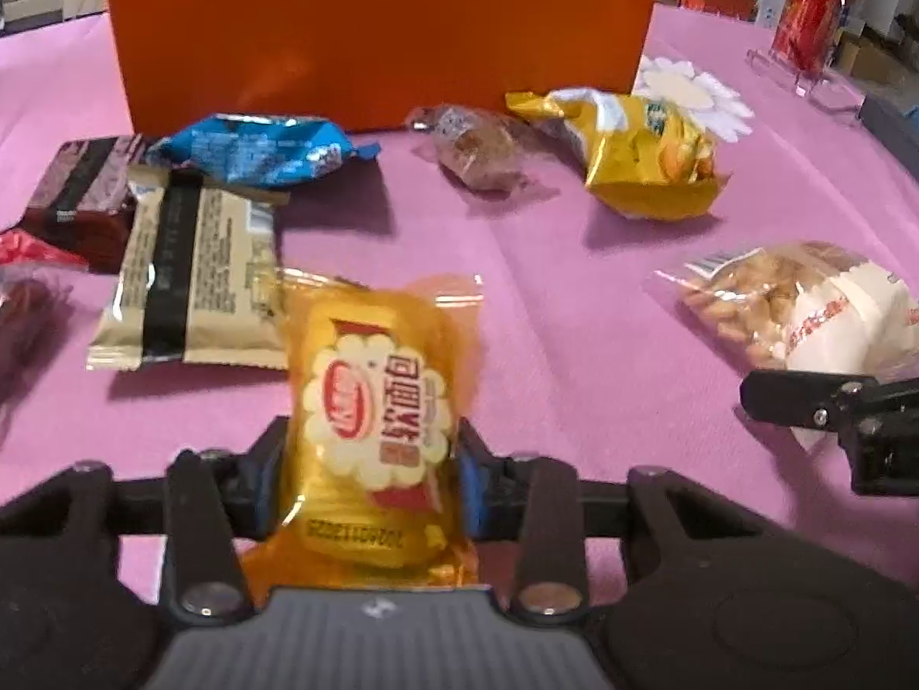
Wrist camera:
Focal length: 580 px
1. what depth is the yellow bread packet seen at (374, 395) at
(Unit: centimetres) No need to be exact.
13
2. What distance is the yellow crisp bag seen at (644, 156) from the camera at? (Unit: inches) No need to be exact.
9
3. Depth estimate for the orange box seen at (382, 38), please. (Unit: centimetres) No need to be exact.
26
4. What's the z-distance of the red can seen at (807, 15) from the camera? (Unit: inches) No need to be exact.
16
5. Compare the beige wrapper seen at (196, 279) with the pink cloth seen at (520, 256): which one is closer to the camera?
beige wrapper
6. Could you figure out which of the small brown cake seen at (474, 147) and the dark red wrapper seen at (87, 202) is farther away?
small brown cake
